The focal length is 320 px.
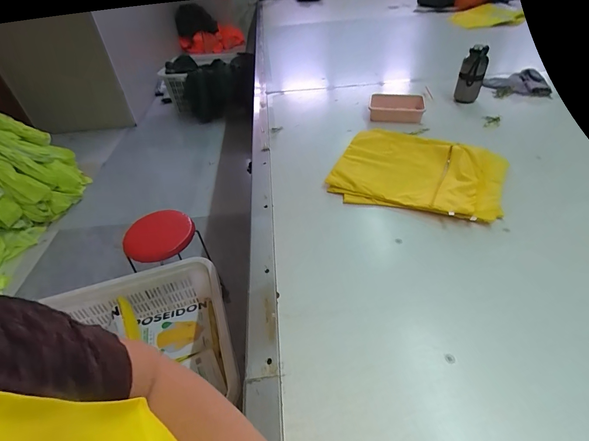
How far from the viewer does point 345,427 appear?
41.9cm

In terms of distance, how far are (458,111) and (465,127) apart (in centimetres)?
8.9

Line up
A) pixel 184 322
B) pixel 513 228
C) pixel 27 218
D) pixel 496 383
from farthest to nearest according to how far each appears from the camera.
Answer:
pixel 27 218 → pixel 184 322 → pixel 513 228 → pixel 496 383

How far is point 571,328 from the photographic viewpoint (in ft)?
1.628

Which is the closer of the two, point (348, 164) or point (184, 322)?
point (348, 164)

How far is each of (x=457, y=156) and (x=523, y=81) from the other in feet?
2.129

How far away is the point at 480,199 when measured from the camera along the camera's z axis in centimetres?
69.1

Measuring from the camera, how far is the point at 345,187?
76.5cm

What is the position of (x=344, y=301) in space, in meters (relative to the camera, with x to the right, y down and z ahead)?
(0.086, 0.139, 0.556)

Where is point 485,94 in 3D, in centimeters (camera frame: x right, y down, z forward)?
(68.2, -44.8, 114.5)

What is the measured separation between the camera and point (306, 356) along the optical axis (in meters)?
0.488

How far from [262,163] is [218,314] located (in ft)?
1.996

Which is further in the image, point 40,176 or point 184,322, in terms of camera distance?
point 40,176

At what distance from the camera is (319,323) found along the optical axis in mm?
527

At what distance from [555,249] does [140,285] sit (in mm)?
1201

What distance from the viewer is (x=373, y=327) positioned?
0.518m

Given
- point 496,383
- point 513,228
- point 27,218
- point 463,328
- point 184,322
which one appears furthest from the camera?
point 27,218

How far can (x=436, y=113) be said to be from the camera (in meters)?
1.064

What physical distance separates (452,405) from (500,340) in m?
0.136

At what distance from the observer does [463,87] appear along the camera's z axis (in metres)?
1.072

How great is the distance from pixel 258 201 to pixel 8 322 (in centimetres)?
60.3

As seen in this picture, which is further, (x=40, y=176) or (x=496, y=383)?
(x=40, y=176)

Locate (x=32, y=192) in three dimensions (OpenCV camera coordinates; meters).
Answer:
(-1.450, -0.154, 1.796)
